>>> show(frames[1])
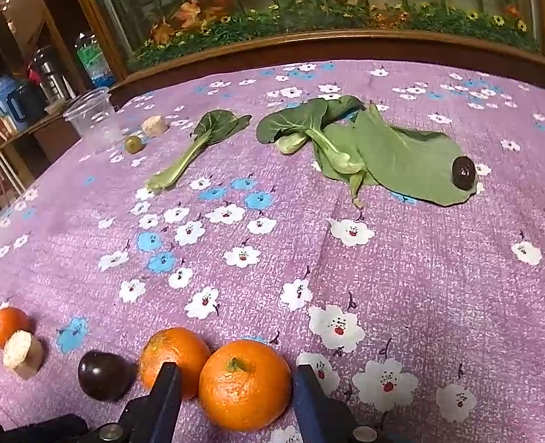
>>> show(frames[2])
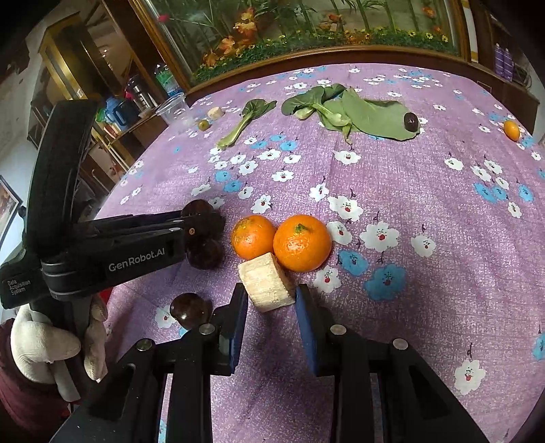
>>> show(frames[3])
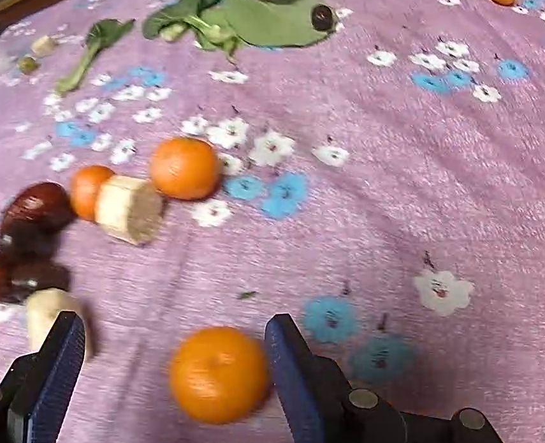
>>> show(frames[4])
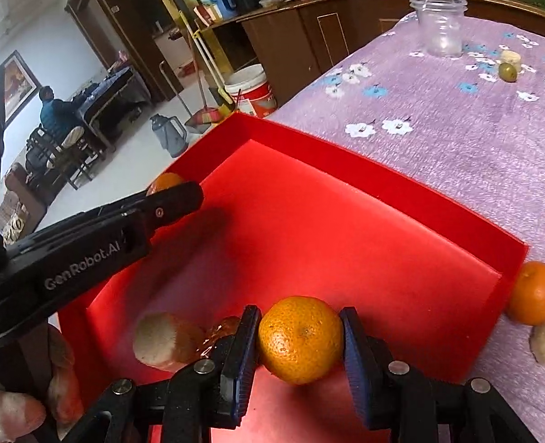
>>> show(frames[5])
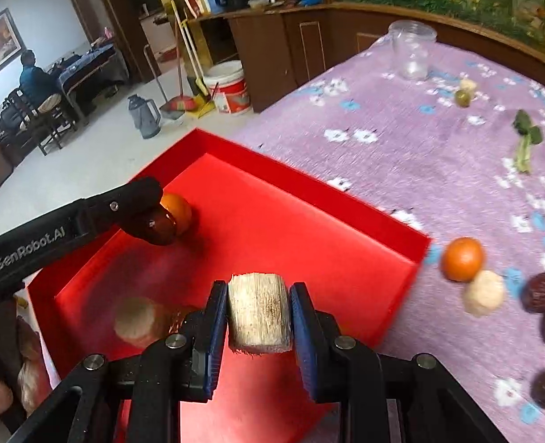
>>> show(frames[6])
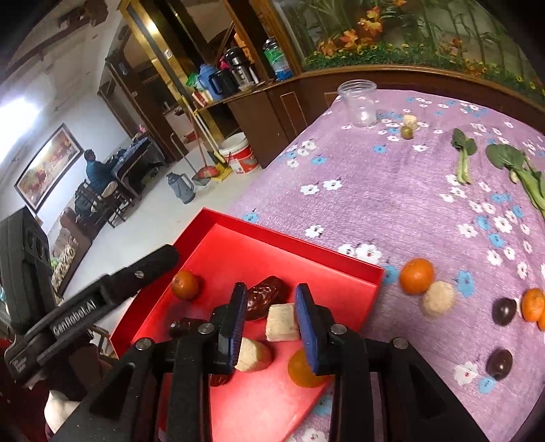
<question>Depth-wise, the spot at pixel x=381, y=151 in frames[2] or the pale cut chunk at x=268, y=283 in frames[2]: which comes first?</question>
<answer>The pale cut chunk at x=268, y=283 in frames[2]</answer>
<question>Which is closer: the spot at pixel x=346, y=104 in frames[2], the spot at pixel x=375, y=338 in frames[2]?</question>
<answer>The spot at pixel x=375, y=338 in frames[2]</answer>
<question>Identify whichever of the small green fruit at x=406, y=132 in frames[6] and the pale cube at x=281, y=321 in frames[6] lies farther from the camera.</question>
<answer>The small green fruit</answer>
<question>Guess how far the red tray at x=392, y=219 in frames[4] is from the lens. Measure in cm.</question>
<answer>~15.4 centimetres</answer>
